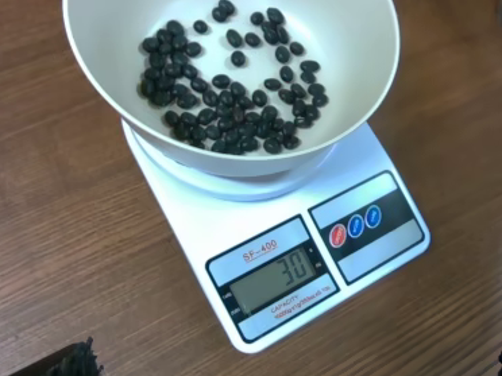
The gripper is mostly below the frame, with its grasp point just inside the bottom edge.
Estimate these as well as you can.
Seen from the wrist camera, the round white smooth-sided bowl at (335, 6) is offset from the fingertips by 1.5 cm to the right.
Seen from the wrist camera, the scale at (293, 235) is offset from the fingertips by 1.1 cm to the left.
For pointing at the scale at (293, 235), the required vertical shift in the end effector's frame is down.
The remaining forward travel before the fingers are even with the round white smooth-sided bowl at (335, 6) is 23.6 cm.
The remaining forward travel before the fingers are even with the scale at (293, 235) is 17.3 cm.
